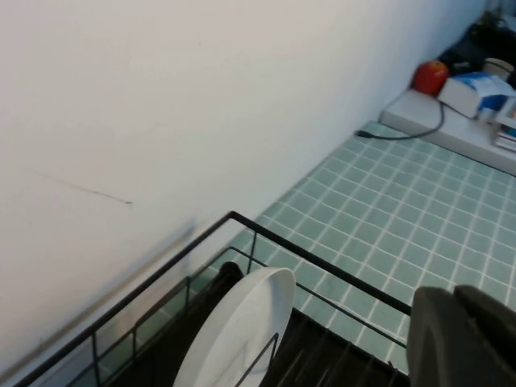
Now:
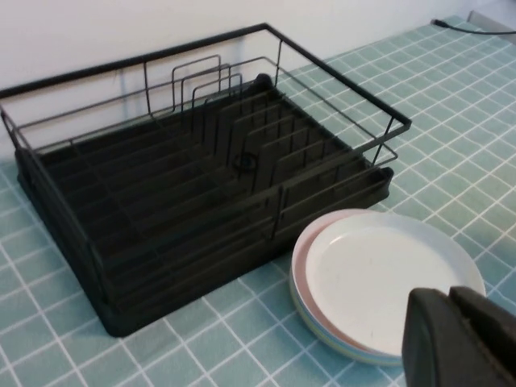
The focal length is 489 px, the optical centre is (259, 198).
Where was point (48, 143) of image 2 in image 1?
out of view
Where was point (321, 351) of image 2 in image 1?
out of view
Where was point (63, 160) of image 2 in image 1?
out of view
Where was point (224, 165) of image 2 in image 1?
out of view
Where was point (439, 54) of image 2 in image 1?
[380, 173]
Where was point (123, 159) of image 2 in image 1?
out of view
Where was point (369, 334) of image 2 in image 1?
out of view
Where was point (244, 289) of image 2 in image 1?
out of view
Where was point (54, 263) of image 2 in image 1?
out of view
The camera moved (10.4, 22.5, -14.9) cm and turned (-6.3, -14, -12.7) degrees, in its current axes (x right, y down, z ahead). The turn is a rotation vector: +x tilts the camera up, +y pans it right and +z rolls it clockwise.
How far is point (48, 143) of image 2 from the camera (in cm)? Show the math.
Match in image 1: out of view, so can't triangulate
Depth by eye ≈ 68.8 cm
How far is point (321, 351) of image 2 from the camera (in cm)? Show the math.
Match in image 1: out of view, so can't triangulate
Depth by eye ≈ 50.9 cm
